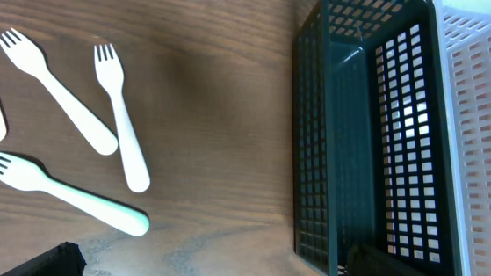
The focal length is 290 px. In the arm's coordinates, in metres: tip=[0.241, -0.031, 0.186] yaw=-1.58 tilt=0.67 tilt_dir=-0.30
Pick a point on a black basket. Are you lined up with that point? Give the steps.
Black basket: at (374, 192)
Going straight down, the gripper lands at: (167, 226)
Error right in the image ~ 0.236 m
Error up in the image ~ 0.039 m
Image right, in the arm's axes = (cos(yaw), sin(yaw)) = (cos(-1.58), sin(-1.58)) = (-0.009, -1.000)
Image up, in the arm's axes = (-sin(yaw), cos(yaw)) = (1.000, -0.009)
Move = error right * image right + error up * image up = 0.236 * (-0.009, -1.000) + 0.039 * (1.000, -0.009) = (0.037, -0.236) m
Goal = tip + move = (0.241, -0.031) + (0.037, -0.236) = (0.278, -0.267) m
Distance to move = sqrt(0.037**2 + (-0.236)**2) = 0.239 m
Lined up (within 0.02 m)? 0.239 >= 0.02, so no
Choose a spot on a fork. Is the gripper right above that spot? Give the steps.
Fork: at (25, 55)
Going straight down, the gripper lands at: (167, 226)
Error right in the image ~ -0.143 m
Error up in the image ~ 0.161 m
Image right, in the arm's axes = (cos(yaw), sin(yaw)) = (cos(-1.58), sin(-1.58)) = (-0.009, -1.000)
Image up, in the arm's axes = (-sin(yaw), cos(yaw)) = (1.000, -0.009)
Move = error right * image right + error up * image up = -0.143 * (-0.009, -1.000) + 0.161 * (1.000, -0.009) = (0.162, 0.142) m
Goal = tip + move = (0.241, -0.031) + (0.162, 0.142) = (0.403, 0.111) m
Distance to move = sqrt(0.162**2 + 0.142**2) = 0.215 m
Lined up (within 0.02 m)? 0.215 >= 0.02, so no
